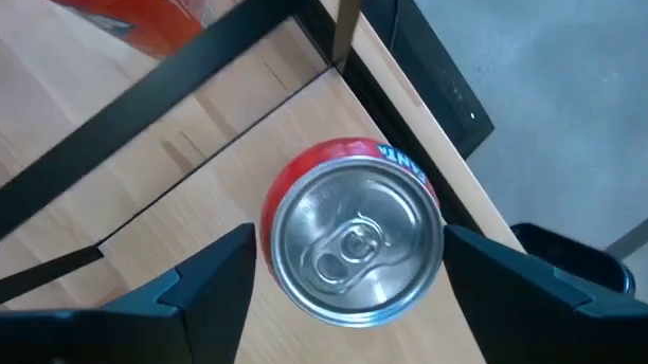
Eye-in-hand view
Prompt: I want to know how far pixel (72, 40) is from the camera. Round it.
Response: 26 centimeters

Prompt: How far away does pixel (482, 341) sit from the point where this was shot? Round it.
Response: 9 centimeters

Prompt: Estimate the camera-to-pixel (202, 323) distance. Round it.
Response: 7 centimeters

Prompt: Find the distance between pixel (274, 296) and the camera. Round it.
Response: 24 centimeters

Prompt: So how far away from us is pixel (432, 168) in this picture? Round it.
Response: 26 centimeters

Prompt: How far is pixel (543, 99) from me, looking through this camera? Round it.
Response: 113 centimeters

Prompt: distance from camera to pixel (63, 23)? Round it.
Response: 26 centimeters

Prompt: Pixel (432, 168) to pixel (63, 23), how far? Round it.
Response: 30 centimeters

